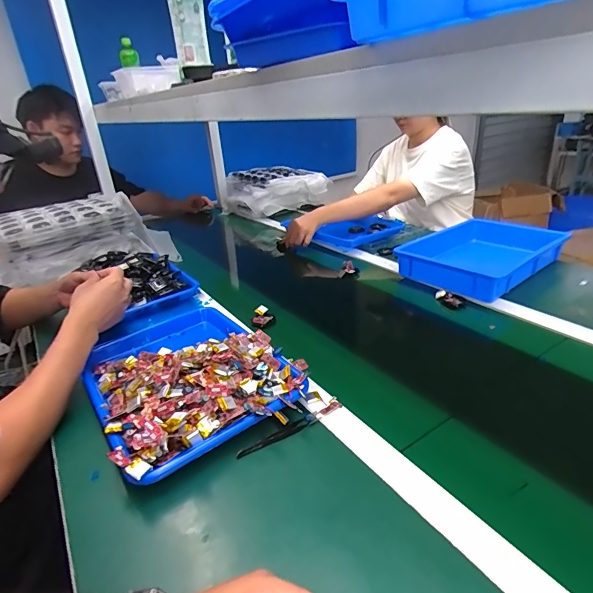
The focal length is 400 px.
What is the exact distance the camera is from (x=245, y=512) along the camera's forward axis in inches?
15.84

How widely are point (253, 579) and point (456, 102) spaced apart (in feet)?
1.202

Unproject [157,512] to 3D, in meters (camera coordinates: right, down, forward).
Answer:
(-0.148, 0.232, 0.429)

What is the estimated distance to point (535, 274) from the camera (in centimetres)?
85.6

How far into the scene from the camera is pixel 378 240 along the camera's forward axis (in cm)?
106.2

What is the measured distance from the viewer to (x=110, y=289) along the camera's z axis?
641 millimetres

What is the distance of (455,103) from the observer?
0.923ft

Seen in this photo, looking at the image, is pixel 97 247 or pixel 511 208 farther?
pixel 511 208

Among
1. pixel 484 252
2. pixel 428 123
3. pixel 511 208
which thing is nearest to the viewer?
pixel 484 252

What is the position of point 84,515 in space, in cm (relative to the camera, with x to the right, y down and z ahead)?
(-23.1, 23.9, 43.8)

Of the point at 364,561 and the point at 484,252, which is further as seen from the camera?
the point at 484,252

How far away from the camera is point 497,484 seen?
1.379ft

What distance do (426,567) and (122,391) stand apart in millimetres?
409

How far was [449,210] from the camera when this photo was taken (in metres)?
1.226

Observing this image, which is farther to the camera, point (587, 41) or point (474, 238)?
point (474, 238)

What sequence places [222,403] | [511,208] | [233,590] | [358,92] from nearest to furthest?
1. [233,590]
2. [358,92]
3. [222,403]
4. [511,208]

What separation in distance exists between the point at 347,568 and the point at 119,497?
0.259 m

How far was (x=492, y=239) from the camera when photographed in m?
1.016

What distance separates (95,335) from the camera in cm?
61.8

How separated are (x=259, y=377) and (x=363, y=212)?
0.695 m

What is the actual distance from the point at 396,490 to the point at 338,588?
11.4 cm

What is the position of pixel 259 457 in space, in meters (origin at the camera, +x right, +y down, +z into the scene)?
(-0.044, 0.190, 0.472)

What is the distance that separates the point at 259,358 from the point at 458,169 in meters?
0.915
